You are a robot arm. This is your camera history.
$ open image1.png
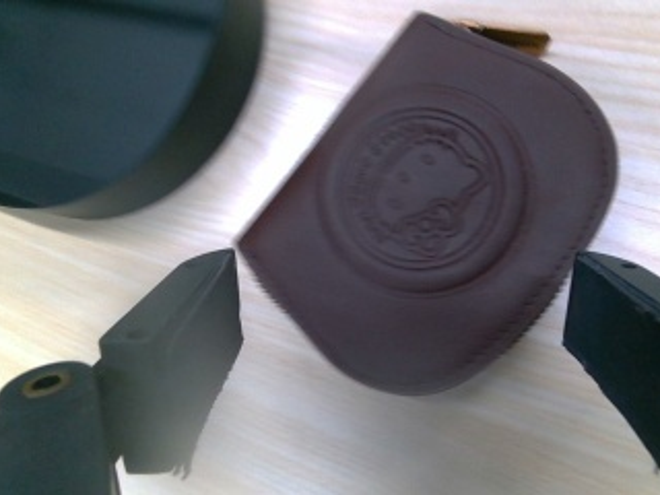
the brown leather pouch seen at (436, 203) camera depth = 12.7 cm
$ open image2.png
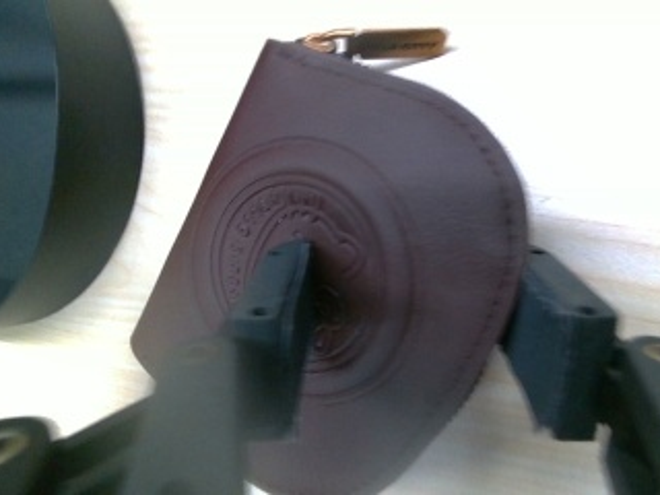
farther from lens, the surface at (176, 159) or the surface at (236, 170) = The surface at (176, 159)
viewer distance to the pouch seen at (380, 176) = 10.0 cm
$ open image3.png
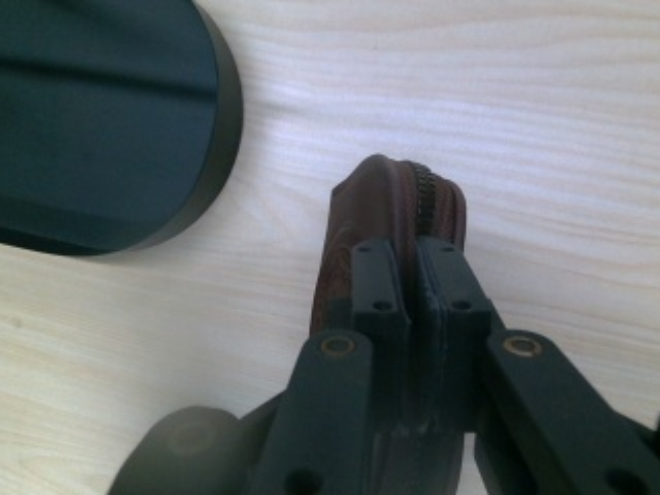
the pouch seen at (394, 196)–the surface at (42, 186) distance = 22.3 cm
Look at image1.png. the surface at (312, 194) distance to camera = 13.7 cm
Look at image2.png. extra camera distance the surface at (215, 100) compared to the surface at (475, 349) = 5.1 cm
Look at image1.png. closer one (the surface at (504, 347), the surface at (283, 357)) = The surface at (504, 347)
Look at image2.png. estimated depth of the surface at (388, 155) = 10.0 cm
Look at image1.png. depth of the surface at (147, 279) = 18.5 cm
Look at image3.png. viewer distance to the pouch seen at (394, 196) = 12.8 cm
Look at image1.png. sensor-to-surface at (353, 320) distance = 13.1 cm
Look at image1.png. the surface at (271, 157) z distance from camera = 17.4 cm
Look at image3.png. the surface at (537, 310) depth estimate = 21.7 cm
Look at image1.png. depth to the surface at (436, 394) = 14.9 cm
